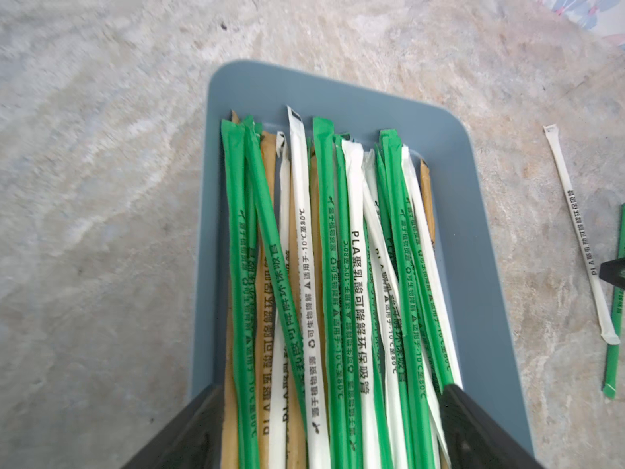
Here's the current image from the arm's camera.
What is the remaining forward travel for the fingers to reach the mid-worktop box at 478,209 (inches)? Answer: About 4.9 in
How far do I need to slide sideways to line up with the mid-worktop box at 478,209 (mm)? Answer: Right 106 mm
